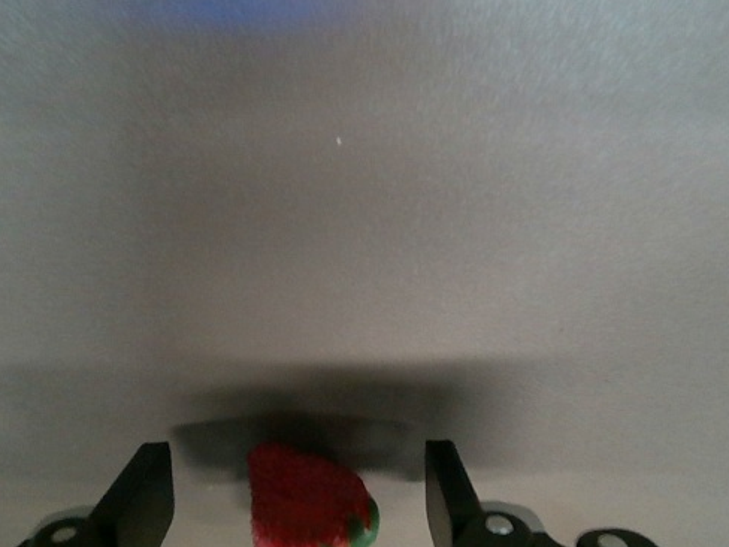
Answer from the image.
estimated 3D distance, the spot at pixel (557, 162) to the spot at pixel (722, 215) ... 1.5in
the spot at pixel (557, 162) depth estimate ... 4.7in
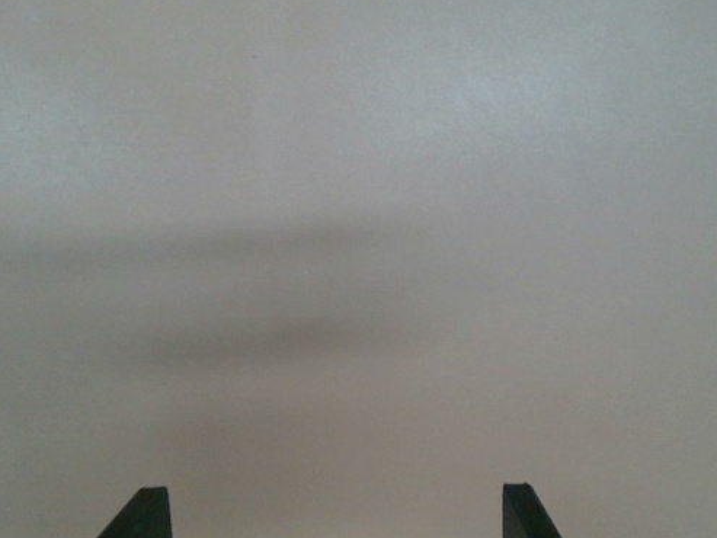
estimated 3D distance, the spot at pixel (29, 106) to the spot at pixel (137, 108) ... 4.4in
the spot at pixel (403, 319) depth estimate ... 23.6in
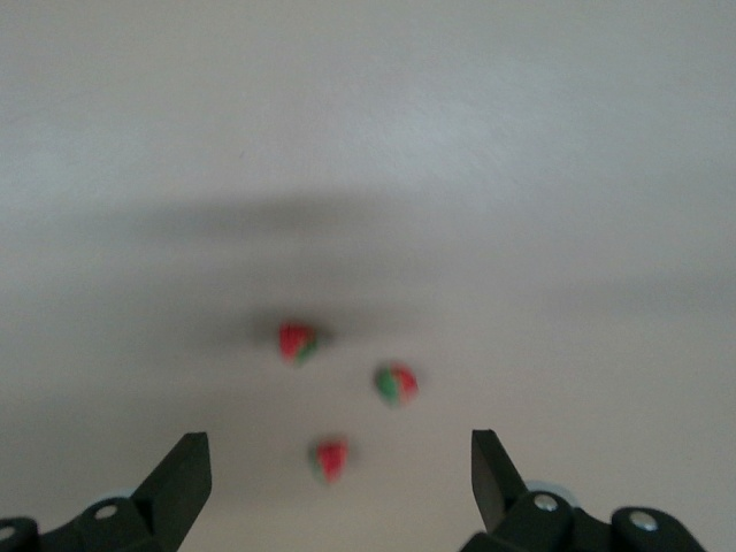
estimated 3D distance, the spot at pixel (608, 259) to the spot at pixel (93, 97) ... 17.2in
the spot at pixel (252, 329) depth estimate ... 15.4in
